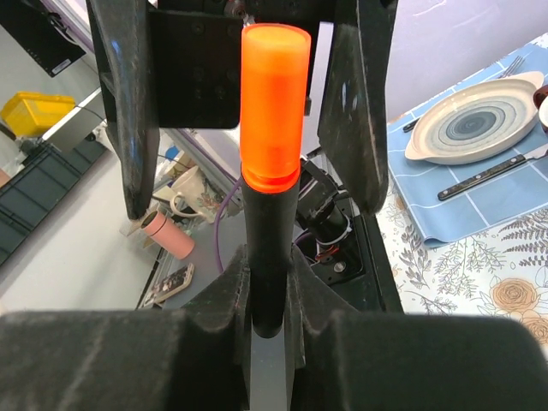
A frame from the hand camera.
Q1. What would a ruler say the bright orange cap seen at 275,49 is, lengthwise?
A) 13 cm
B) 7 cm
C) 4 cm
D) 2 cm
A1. C

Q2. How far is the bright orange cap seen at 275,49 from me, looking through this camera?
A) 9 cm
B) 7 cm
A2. B

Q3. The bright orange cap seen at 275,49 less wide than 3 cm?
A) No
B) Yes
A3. B

